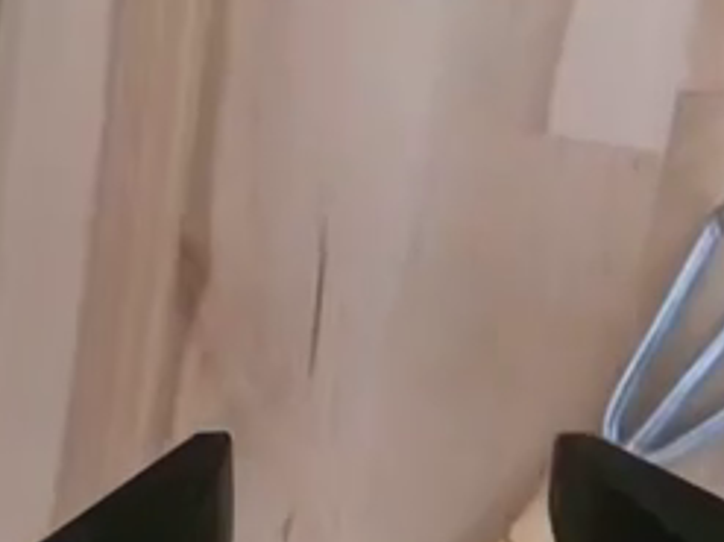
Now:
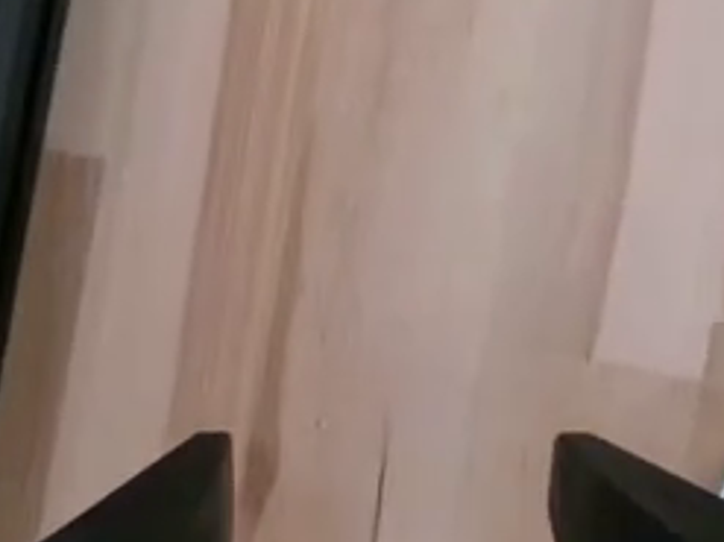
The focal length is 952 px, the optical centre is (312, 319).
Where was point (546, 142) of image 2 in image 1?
out of view
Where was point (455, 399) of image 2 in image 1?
[399, 182]
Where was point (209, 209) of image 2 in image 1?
out of view
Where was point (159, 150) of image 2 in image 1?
out of view
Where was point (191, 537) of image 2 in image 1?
on the gripper
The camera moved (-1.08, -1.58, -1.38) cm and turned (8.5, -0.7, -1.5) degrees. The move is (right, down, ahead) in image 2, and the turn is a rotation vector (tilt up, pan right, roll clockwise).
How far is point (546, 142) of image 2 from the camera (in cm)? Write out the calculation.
Match in image 1: out of view, so can't triangulate
Depth by eye ~ 20.4 cm
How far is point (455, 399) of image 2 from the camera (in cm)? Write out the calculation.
Match in image 1: (399, 182)
Lens distortion: small
With the camera's turn undone = (399, 182) rotated by (-8.5, 0.7, 1.5) degrees = (412, 327)
Parallax in y = 327 - 399 = -72 px
Pixels from centre = 327 - 319 = 8 px
Depth = (focal length * move down - pixels from centre * move ahead) / parallax = (952 * (-1.58) - 8 * (-1.38)) / (-72) = (-1504.16 - (-11.04)) / (-72) = -1493.12 / (-72) = 20.7 cm
